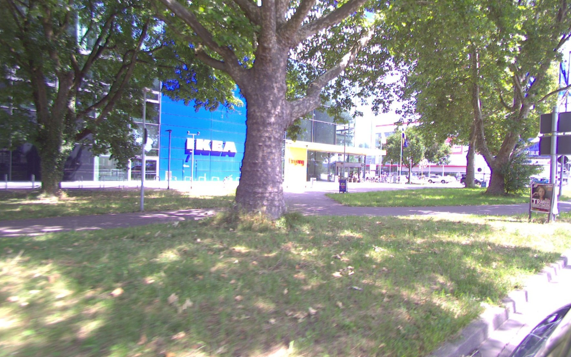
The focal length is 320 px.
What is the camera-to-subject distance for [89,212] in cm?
1125

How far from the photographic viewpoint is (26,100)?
1858cm

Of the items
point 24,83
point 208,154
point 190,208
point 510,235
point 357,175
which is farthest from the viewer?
point 357,175

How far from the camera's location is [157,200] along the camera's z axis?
51.0ft

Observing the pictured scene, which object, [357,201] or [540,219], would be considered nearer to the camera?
[540,219]

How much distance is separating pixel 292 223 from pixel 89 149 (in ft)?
54.4

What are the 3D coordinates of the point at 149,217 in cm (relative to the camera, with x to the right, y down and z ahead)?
(-432, 120, 1015)

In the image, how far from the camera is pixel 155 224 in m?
8.03

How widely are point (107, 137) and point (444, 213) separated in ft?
53.1

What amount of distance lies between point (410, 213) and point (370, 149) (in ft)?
129

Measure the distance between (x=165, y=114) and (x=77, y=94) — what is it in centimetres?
1111

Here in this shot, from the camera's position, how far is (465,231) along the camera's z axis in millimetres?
7469

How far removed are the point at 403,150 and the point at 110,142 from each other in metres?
52.9

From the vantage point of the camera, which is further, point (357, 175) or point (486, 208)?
point (357, 175)

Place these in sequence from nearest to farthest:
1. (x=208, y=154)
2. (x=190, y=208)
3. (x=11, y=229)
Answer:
(x=11, y=229), (x=190, y=208), (x=208, y=154)

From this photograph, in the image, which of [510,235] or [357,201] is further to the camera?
[357,201]

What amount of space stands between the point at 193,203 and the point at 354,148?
1408 inches

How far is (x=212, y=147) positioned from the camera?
3342 cm

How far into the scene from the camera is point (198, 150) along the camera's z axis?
32.5m

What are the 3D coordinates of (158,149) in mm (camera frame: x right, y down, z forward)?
(-11963, -2588, 29915)

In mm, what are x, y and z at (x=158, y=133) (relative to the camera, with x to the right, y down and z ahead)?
(-11898, -4045, 29800)

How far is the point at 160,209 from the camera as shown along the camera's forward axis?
1282 cm

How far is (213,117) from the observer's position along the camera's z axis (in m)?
33.5
